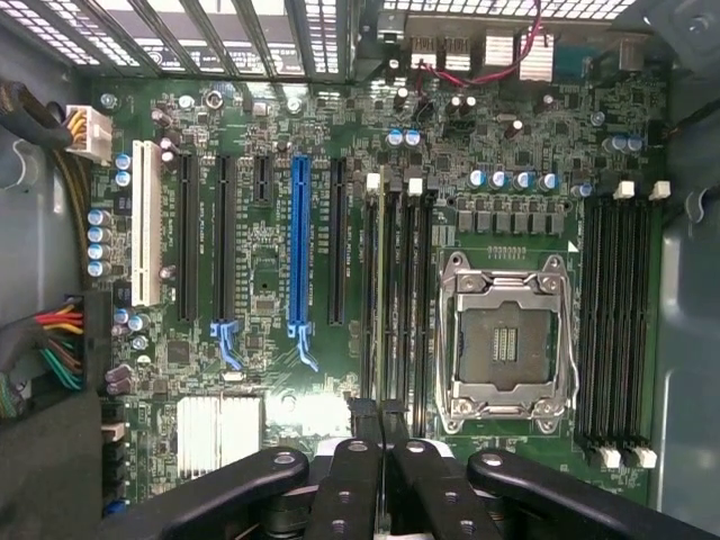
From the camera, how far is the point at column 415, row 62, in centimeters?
23.0

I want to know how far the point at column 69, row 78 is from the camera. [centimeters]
23.1

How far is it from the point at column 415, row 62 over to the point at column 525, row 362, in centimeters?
17.5

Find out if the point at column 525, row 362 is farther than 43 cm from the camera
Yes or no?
no

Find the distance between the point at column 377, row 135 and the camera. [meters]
0.246

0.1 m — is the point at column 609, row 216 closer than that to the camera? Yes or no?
no

